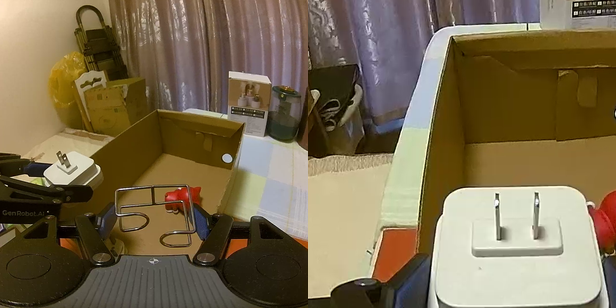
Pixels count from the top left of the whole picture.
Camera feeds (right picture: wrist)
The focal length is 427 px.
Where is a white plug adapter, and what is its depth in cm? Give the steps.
Position in the image: (517, 265)
Edge pixels: (430, 272), (602, 268)
Span in pixels = √((602 − 430)² + (272 − 268)²) = 172 px
True span ≈ 5.5 cm
Distance = focal length × true span ÷ span in pixels = 427 × 5.5 ÷ 172 = 13.7 cm
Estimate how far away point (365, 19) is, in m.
1.51
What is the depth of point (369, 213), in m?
0.76
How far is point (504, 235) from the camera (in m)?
0.14
